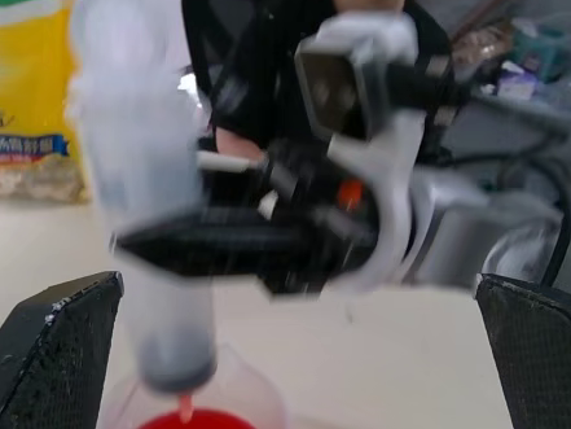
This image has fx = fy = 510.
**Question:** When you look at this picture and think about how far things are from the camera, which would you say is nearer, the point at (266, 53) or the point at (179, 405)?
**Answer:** point at (179, 405)

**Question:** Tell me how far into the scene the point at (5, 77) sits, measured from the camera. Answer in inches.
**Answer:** 19.6

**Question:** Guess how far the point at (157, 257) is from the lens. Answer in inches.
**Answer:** 7.0

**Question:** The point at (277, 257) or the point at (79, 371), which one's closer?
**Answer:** point at (79, 371)

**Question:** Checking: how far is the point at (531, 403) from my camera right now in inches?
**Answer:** 3.3

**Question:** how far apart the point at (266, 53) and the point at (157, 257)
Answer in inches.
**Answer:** 31.0

